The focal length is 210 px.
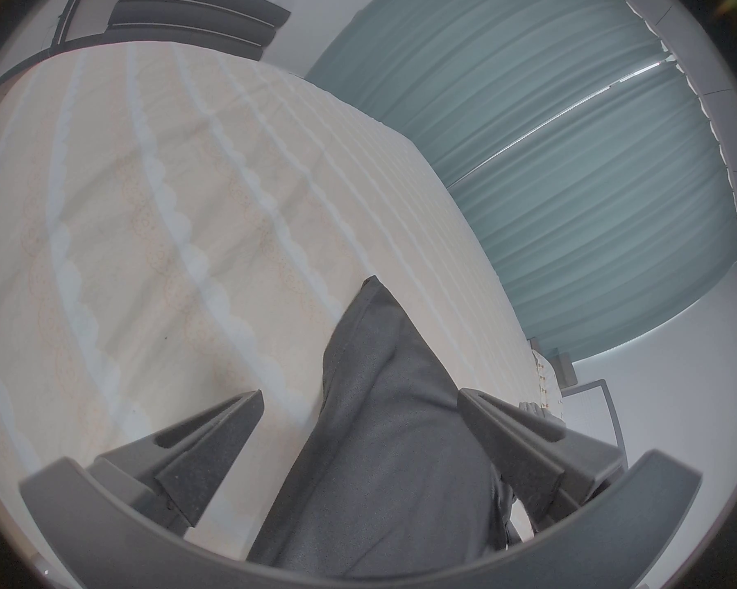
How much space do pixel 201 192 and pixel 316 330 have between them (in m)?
0.135

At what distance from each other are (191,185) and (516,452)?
23.0 cm

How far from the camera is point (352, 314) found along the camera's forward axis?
0.177m

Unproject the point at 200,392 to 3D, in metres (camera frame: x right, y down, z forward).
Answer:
(-0.085, 0.051, 0.084)

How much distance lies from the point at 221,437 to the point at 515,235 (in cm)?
159.7

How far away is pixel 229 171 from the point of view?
143 mm

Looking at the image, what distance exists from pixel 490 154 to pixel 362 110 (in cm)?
98.8

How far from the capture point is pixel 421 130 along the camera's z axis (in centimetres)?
118.9

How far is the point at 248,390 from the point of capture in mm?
103

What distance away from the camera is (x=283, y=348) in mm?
128

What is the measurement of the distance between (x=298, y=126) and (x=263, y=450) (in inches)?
14.59

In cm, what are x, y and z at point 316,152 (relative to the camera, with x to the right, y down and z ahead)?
(-7.1, -19.7, 25.3)

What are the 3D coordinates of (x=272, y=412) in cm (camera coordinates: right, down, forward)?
(-5.5, 6.9, 10.6)

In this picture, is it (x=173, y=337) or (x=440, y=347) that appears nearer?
(x=173, y=337)

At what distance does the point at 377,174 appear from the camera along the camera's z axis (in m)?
0.371

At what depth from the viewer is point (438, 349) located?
267 millimetres

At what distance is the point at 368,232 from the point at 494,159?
1.363 meters

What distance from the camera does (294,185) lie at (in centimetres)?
19.5

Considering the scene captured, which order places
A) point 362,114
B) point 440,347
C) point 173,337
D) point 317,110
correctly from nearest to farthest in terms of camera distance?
point 173,337 < point 440,347 < point 317,110 < point 362,114

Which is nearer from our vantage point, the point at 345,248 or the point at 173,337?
the point at 173,337

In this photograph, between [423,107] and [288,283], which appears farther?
[423,107]

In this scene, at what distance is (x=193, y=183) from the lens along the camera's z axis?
4.57 inches

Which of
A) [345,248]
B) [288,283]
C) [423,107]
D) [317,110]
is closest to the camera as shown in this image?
[288,283]
